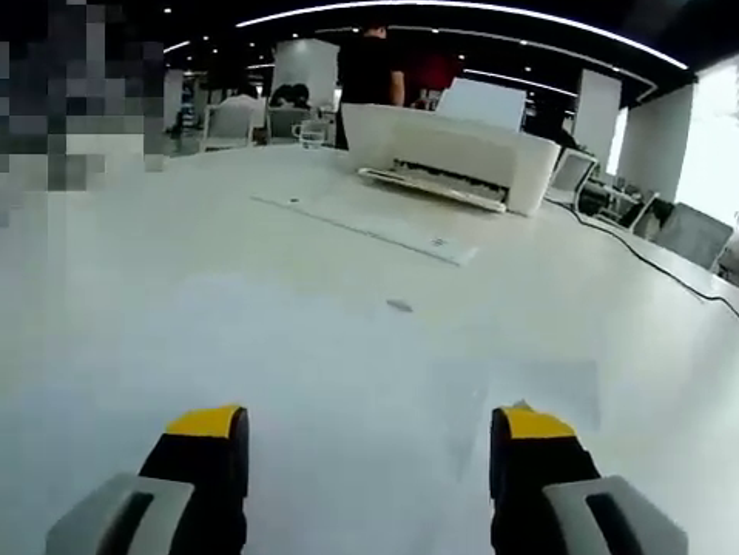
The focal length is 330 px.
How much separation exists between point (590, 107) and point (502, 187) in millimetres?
5051

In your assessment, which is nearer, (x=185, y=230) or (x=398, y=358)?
(x=398, y=358)

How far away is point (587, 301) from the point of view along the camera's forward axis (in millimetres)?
266

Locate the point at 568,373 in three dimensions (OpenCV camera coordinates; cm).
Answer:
(12.8, 6.3, 17.4)

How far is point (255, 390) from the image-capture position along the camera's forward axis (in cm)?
14.3

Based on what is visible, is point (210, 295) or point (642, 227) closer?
point (210, 295)

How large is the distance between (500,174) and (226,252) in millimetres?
494

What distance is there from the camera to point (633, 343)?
208 millimetres

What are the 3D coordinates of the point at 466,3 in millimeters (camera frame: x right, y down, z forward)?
(1142, -3172, 2646)

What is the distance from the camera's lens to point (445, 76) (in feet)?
8.365

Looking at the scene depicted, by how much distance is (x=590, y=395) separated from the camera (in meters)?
0.156

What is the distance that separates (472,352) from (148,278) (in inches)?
9.42

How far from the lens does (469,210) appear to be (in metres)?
0.493

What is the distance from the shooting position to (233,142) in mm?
2392

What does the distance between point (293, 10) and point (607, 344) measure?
17.055 feet

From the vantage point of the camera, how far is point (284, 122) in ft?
8.543

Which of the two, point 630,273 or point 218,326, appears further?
point 630,273

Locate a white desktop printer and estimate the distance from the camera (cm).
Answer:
(452, 156), 57.8 cm
